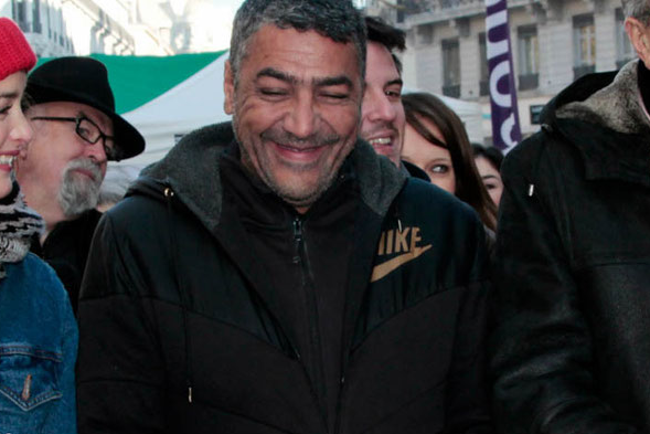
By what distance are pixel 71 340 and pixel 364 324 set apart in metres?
0.75

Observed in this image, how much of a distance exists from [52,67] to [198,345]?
243cm

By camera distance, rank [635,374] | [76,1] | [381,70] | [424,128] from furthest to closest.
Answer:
[76,1]
[424,128]
[381,70]
[635,374]

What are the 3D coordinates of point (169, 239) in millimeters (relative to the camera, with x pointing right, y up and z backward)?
(-384, -54, -2733)

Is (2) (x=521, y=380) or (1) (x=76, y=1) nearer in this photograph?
(2) (x=521, y=380)

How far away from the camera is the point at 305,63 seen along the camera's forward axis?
2750 mm

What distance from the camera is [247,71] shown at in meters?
2.82

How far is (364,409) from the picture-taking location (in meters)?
2.63

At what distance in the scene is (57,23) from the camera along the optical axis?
64954 millimetres

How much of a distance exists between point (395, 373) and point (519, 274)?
1.27 feet

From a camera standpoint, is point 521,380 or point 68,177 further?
point 68,177

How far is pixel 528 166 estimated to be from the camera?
9.08ft

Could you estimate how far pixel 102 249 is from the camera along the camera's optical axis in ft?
9.01

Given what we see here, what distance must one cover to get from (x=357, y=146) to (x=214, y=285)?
587 mm

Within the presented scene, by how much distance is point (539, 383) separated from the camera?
2593 mm

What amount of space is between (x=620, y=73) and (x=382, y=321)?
92 centimetres

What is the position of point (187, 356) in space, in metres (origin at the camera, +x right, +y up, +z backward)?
(-0.33, -0.34, -2.67)

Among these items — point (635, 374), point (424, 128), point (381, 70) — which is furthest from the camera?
point (424, 128)

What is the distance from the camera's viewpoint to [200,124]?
829 centimetres

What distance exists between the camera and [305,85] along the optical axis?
276 cm

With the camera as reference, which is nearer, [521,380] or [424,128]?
[521,380]

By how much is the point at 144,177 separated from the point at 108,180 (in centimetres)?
343

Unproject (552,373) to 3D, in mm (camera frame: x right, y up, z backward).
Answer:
(537, -371, -2591)
